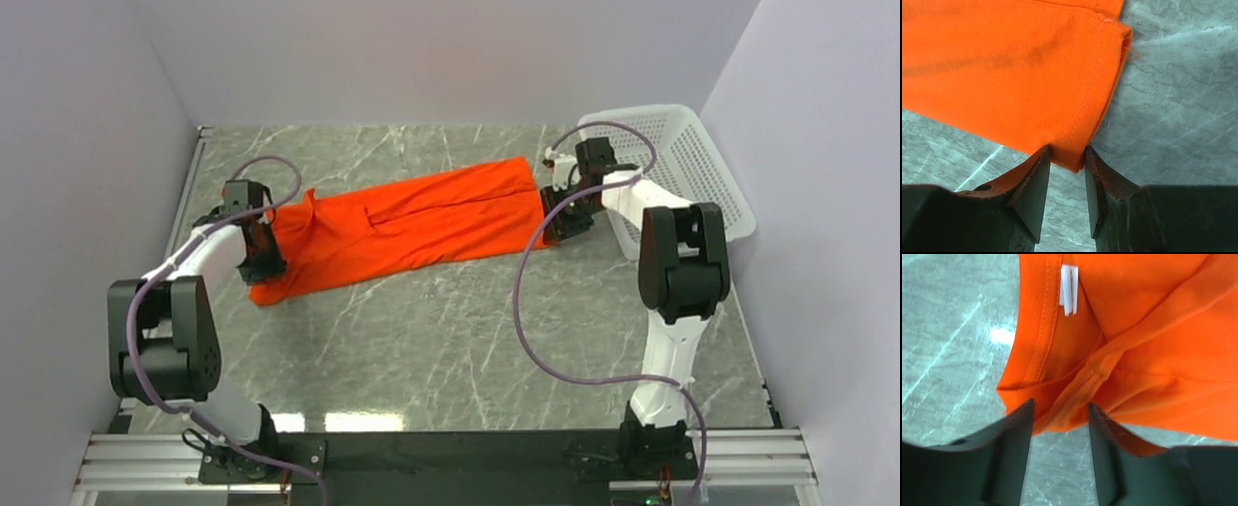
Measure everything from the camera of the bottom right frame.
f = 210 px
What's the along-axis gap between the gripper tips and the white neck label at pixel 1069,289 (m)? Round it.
0.05 m
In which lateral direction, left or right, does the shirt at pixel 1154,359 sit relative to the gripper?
right
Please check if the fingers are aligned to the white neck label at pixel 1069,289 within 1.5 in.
no
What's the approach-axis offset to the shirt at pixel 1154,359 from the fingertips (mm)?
23 mm
